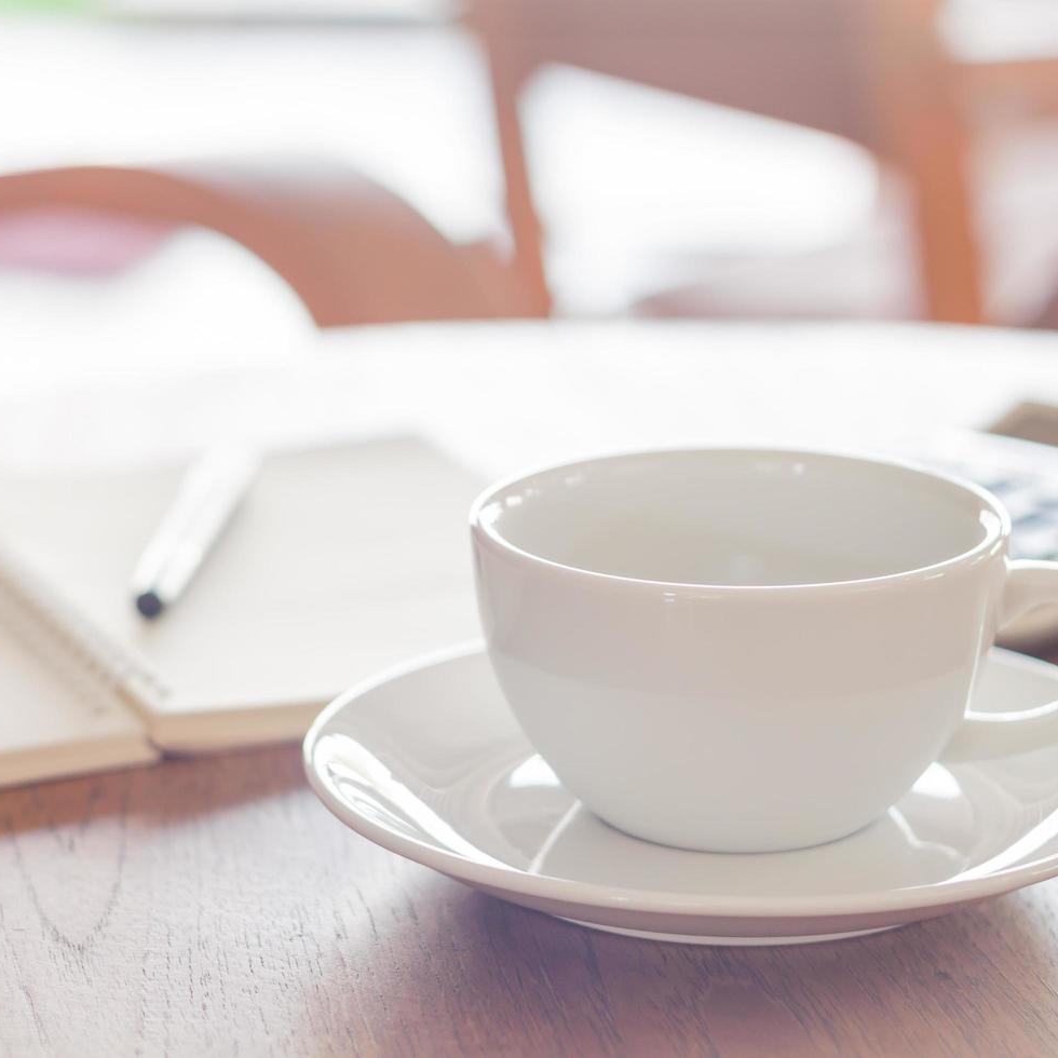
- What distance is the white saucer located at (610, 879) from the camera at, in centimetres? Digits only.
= 40.8
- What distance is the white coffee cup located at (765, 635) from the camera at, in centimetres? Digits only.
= 39.4
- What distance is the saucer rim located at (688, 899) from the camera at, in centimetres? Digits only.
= 37.9
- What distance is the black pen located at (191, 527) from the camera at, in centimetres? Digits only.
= 61.3
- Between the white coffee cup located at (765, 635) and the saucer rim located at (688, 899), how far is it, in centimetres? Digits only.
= 4.7
